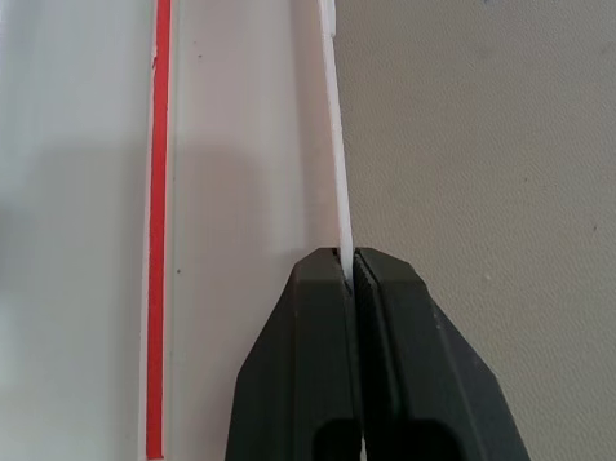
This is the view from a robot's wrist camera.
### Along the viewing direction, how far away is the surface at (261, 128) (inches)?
4.9 inches

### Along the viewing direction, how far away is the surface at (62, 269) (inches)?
4.4 inches

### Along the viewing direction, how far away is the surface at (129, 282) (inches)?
4.4 inches

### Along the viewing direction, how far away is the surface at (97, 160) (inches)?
4.7 inches

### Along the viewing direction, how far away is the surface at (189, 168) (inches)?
4.7 inches

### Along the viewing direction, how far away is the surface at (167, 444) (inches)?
3.8 inches

